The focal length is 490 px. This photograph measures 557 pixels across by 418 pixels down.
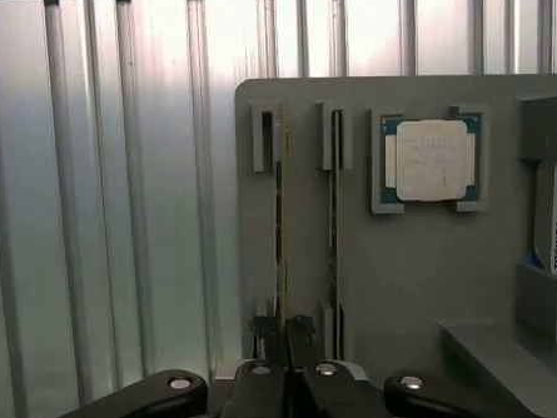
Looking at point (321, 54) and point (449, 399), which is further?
point (321, 54)

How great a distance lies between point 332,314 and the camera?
0.277 metres

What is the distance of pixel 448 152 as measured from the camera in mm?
269

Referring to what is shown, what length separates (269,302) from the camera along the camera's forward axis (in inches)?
11.31

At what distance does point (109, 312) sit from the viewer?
291 mm

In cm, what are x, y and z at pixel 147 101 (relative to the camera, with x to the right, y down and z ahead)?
(-7.5, -6.1, 27.5)

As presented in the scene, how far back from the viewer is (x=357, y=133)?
10.88 inches

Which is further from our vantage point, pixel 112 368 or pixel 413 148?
pixel 112 368

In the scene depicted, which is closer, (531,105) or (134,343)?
(531,105)

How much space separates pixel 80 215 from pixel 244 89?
4.72 inches

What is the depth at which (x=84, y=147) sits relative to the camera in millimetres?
276

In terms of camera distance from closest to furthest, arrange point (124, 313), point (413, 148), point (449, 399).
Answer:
point (449, 399), point (413, 148), point (124, 313)

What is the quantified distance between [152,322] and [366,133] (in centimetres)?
16.6

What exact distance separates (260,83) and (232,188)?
0.062 m

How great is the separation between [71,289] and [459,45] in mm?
267

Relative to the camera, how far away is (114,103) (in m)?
0.273

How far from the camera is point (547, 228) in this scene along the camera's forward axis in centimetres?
27.2

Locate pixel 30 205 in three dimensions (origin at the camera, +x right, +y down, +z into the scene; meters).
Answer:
(-0.144, -0.002, 0.278)

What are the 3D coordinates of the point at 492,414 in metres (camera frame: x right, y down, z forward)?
(0.039, 0.037, 0.093)

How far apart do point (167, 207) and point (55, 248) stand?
70 mm

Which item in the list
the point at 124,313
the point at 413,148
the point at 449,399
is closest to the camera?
the point at 449,399

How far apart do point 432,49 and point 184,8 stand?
143mm

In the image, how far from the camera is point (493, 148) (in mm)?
284
